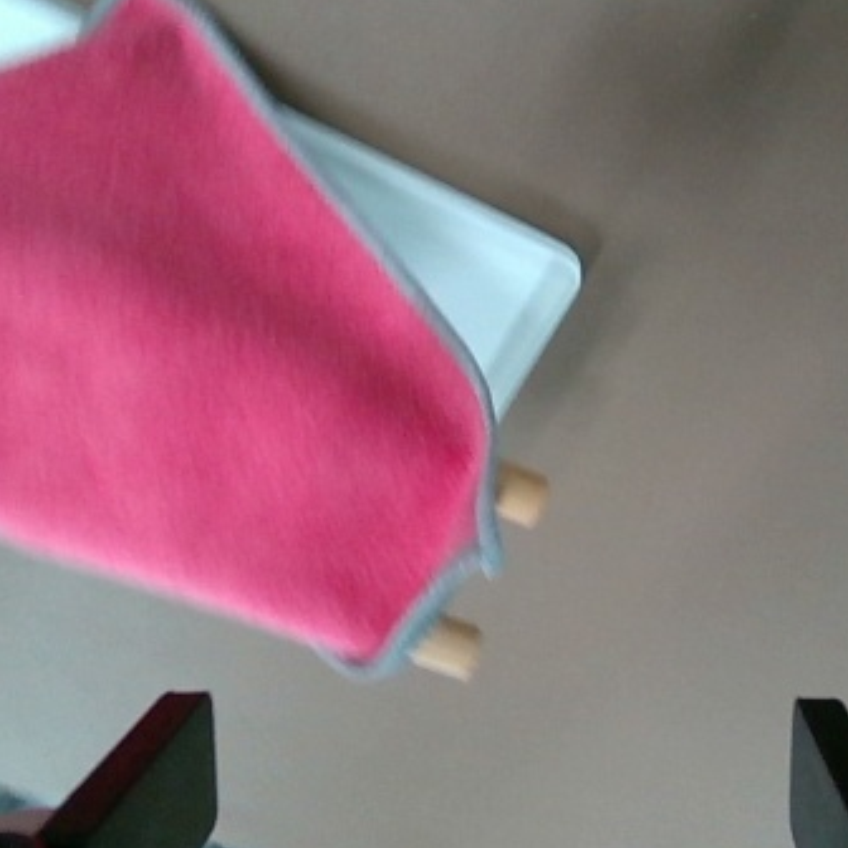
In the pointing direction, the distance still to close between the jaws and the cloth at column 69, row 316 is 3.4 in.
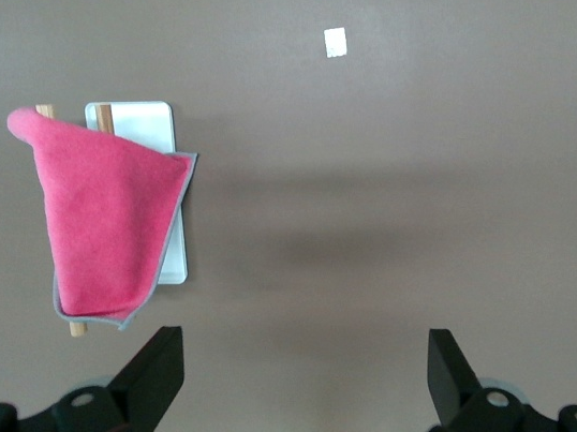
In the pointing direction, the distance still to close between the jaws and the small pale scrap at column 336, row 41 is 14.0 in.
